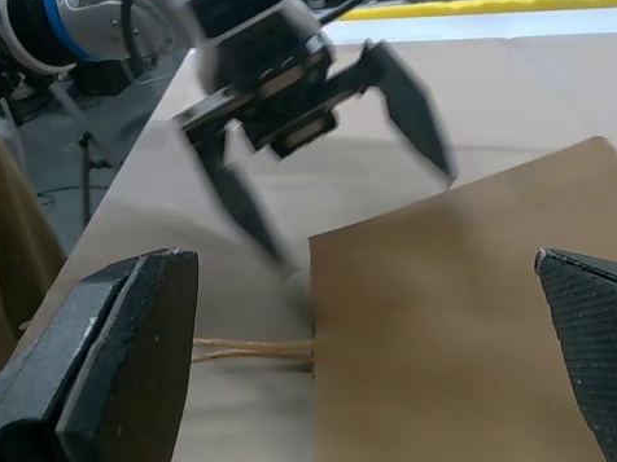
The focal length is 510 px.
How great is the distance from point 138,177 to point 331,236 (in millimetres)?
178

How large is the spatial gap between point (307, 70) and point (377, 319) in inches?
4.70

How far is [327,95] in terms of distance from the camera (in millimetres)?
243

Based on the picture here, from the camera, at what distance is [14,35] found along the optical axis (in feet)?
1.026

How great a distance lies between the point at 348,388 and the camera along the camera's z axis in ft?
0.719

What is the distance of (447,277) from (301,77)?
12.1 cm

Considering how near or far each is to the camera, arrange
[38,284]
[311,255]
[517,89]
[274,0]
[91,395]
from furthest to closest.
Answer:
[38,284] > [517,89] > [311,255] > [274,0] > [91,395]

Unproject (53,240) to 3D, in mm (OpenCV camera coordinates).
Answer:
(-432, 16, 866)

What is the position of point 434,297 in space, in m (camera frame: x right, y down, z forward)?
(0.061, 0.032, 0.249)

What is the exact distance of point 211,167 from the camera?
0.234 metres

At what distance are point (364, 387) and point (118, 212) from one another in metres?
0.219

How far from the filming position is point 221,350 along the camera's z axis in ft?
0.788

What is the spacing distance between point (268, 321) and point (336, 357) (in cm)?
4.0

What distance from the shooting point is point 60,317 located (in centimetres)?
6.7

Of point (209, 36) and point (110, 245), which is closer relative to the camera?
point (209, 36)

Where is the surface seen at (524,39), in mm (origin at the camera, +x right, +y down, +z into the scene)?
(249, -221, 578)

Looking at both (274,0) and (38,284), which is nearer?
(274,0)

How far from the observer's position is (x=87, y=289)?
72 millimetres

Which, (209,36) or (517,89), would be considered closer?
(209,36)

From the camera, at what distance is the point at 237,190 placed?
236 millimetres

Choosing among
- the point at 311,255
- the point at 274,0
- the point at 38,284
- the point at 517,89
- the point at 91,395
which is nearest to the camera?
the point at 91,395

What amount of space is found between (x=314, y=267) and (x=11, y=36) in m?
0.237

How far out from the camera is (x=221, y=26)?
0.200m
